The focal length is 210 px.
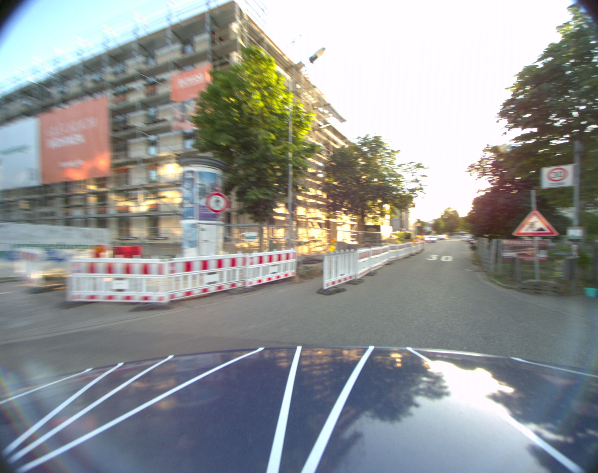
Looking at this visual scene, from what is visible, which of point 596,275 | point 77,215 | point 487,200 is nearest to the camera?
point 596,275

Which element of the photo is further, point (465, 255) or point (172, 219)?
point (465, 255)

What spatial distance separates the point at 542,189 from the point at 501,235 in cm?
1193

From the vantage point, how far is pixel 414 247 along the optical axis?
18.7m

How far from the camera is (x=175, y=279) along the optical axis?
4.92m

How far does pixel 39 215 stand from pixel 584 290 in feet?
125

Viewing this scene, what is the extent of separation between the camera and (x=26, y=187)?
19.8 meters

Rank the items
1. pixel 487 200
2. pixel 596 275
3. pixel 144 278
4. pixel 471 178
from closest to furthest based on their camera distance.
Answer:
1. pixel 144 278
2. pixel 596 275
3. pixel 487 200
4. pixel 471 178

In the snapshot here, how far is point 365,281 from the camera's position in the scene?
27.7ft

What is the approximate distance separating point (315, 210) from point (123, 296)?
59.2 feet

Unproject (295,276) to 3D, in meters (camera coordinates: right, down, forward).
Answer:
(-0.12, 1.51, 8.05)

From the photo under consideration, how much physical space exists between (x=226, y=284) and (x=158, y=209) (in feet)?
41.2

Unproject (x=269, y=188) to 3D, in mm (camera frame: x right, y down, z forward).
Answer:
(-1211, -1999, 8956)

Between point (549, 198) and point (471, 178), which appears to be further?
point (471, 178)

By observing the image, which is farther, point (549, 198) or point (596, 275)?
point (549, 198)

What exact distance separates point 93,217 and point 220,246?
54.0 ft

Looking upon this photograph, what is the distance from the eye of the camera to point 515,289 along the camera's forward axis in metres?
7.10

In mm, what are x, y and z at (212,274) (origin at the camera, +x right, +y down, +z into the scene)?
(-2240, 999, 5536)

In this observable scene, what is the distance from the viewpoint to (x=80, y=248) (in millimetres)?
8248

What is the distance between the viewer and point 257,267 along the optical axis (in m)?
6.53

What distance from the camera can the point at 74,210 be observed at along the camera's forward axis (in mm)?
19321

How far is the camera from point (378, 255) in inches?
417

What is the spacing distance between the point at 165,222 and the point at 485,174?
71.8ft
